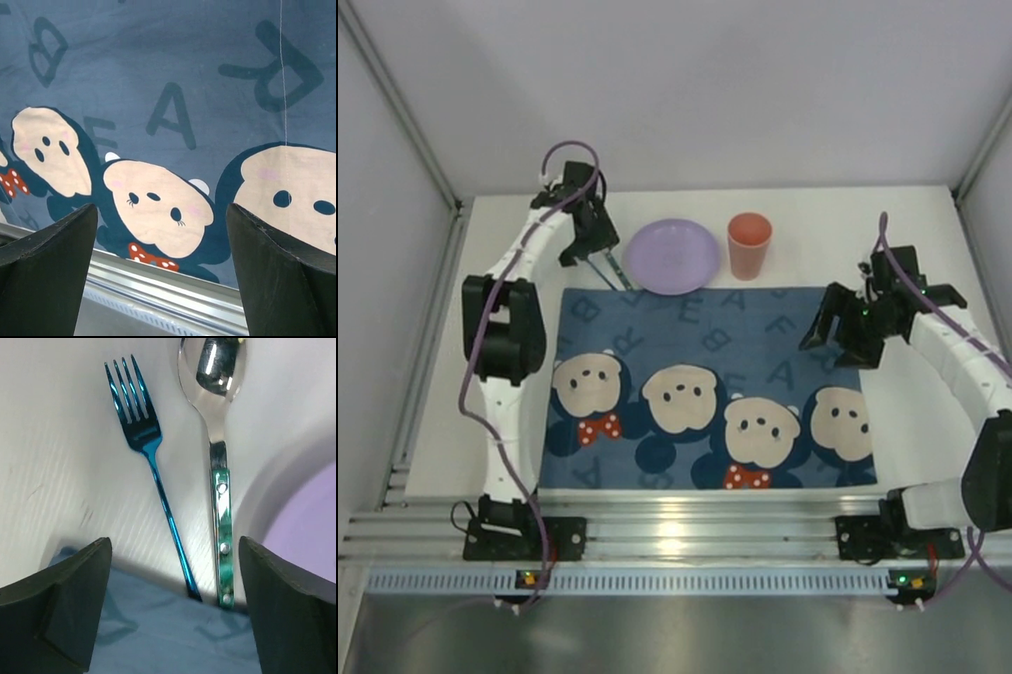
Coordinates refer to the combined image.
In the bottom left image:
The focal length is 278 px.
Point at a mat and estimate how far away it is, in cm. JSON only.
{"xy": [154, 636], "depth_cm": 22.8}
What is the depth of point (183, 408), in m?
0.18
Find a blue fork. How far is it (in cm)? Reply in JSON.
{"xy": [151, 458], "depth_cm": 18.3}
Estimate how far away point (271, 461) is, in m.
0.19
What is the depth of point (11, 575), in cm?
20.2
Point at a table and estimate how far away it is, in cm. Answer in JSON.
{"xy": [13, 444], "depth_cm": 17.6}
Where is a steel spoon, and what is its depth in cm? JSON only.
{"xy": [220, 480], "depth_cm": 18.7}
